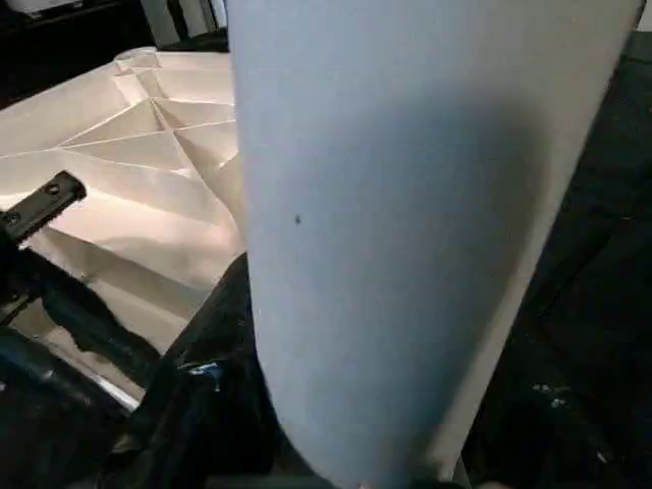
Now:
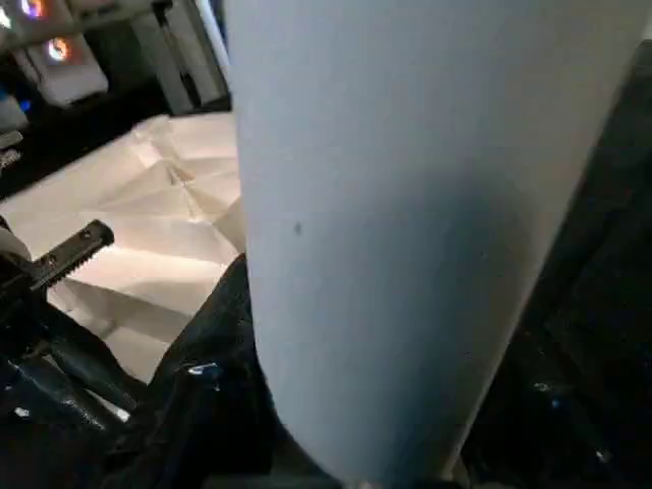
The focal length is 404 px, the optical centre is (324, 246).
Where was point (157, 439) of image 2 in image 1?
on the gripper
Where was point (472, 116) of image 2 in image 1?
out of view
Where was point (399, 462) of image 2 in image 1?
on the gripper
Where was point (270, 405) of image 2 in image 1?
on the gripper
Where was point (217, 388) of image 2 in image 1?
on the gripper
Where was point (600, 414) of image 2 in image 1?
on the gripper
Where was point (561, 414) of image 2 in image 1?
on the gripper
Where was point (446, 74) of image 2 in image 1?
out of view
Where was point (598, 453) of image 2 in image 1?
on the gripper
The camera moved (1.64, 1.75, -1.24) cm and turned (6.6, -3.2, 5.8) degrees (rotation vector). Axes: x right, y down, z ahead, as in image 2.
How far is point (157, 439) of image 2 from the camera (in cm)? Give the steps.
In image 1: it moves with the camera, so can't triangulate
Estimated depth ≈ 5.5 cm
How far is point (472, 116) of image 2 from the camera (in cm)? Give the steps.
In image 1: out of view, so can't triangulate
Estimated depth ≈ 3.9 cm
